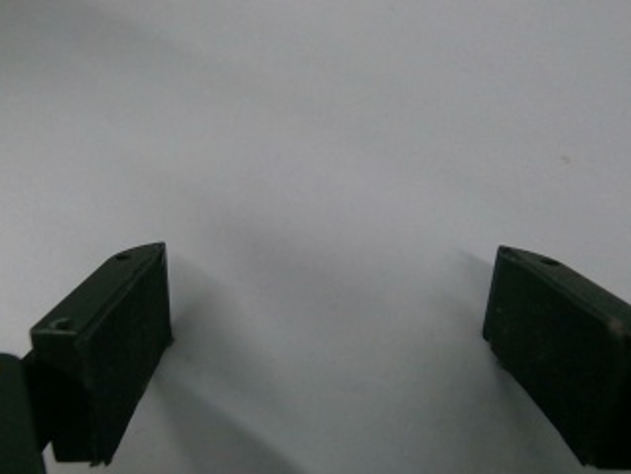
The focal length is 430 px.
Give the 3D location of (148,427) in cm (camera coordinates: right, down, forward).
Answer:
(-3.6, 4.1, 9.0)

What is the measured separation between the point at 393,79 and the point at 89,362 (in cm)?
12.8

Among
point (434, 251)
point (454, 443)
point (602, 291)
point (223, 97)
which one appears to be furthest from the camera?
point (223, 97)

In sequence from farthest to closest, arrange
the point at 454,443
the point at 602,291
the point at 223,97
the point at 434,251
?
the point at 223,97 > the point at 434,251 > the point at 454,443 > the point at 602,291

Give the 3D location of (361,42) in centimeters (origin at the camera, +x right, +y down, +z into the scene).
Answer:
(1.6, -7.0, 15.5)

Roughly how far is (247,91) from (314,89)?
0.022 metres

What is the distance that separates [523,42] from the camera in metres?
0.160

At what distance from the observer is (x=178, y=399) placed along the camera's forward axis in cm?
9.3

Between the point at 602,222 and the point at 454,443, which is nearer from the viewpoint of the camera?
the point at 454,443

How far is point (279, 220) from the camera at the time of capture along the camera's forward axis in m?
0.117

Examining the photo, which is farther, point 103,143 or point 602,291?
point 103,143

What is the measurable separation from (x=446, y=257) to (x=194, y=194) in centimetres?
7.1

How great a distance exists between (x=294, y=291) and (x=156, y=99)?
0.080 metres

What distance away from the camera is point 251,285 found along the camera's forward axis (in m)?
0.108

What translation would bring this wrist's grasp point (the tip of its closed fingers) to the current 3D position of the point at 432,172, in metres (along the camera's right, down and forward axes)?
(0.034, -0.025, 0.016)

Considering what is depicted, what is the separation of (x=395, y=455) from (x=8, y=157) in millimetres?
133

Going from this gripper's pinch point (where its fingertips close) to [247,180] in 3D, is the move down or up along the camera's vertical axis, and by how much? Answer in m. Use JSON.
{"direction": "up", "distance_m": 0.023}

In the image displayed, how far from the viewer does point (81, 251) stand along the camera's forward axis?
109 mm

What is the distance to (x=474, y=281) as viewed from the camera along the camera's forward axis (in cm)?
11.3

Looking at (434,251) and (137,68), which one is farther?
(137,68)

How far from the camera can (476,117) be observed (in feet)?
0.462

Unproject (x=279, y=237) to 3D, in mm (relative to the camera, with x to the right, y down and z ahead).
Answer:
(-10, 0, 115)

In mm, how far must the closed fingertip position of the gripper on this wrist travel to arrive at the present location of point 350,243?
10

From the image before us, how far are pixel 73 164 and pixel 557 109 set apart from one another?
0.153 m

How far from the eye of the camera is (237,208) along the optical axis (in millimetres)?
118

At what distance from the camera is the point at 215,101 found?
0.450 feet

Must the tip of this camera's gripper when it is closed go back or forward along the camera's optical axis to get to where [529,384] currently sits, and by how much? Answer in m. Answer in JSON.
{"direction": "back", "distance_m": 0.033}
